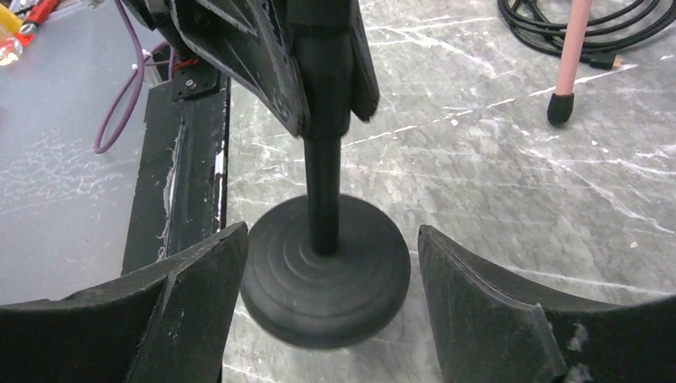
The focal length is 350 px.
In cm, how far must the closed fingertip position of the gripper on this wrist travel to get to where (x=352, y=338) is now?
6.7

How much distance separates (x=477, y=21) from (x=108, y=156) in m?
0.50

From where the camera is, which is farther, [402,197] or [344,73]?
[402,197]

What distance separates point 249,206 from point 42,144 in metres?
0.39

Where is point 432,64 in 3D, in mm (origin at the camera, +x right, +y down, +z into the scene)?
(100, -142, 391)

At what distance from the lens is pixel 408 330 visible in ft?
0.90

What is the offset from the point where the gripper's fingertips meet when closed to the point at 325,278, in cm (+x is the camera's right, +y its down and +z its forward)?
(-0.5, 3.0, 4.4)

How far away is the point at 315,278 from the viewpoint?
0.19m

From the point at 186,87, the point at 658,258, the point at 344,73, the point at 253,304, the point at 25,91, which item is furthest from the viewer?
the point at 25,91

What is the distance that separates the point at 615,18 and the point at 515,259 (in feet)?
0.88

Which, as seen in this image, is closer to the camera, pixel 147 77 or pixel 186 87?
pixel 186 87

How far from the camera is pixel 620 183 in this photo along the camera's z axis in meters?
0.28

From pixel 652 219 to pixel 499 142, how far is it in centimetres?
12.9

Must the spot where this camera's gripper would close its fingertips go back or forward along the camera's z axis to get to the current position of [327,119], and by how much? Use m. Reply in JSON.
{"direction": "back", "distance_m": 0.019}

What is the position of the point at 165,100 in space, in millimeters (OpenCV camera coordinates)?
(-251, -126, 482)

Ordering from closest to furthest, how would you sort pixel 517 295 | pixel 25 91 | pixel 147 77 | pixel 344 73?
pixel 517 295 → pixel 344 73 → pixel 147 77 → pixel 25 91

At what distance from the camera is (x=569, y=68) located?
0.29m

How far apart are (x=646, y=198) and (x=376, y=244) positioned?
232 millimetres

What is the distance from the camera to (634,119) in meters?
0.30

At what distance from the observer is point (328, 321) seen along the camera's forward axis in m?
0.18

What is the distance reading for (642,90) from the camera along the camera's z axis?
12.31 inches

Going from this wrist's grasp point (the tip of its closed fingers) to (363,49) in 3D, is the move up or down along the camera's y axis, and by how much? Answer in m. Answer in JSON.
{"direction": "up", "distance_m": 0.071}

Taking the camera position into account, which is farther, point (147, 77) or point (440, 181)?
point (147, 77)

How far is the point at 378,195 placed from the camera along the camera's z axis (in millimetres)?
334

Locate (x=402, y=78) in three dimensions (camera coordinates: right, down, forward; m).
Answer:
(0.066, -0.126, 0.393)

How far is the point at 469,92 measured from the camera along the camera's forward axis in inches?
14.21

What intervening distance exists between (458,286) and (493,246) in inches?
8.32
